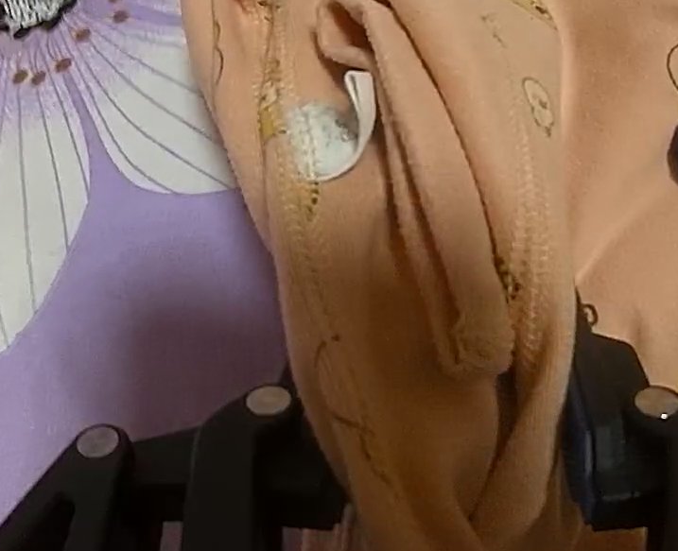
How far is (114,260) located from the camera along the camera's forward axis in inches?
6.36

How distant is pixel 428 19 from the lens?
9.8 cm

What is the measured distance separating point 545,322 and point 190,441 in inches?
2.31

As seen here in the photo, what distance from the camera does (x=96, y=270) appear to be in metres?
0.160

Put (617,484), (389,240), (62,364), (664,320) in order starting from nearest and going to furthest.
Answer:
(617,484) → (389,240) → (664,320) → (62,364)

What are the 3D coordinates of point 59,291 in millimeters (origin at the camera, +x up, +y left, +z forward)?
(-9, 82, 157)

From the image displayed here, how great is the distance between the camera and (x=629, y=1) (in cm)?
12.5

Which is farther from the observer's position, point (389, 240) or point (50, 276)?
point (50, 276)

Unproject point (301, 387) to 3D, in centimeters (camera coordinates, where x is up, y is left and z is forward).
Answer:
(-1.7, 0.6, 8.8)

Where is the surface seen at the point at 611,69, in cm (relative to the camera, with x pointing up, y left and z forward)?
(5.0, -6.7, 12.7)

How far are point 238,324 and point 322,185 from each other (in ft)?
0.254

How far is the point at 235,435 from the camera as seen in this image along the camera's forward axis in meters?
0.081

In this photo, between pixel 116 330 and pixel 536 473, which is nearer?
pixel 536 473

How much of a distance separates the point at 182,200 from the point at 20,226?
5.4 cm

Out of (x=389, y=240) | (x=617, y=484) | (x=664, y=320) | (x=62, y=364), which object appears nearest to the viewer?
(x=617, y=484)

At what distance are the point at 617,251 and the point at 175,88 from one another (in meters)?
0.143

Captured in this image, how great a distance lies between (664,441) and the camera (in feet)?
0.225

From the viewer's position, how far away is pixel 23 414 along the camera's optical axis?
0.145 metres

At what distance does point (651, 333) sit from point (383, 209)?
7.4 centimetres

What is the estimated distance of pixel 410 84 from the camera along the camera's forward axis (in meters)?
0.095

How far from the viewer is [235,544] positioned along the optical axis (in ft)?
0.205

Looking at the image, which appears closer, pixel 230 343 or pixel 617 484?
pixel 617 484

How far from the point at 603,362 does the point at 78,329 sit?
5.29 inches
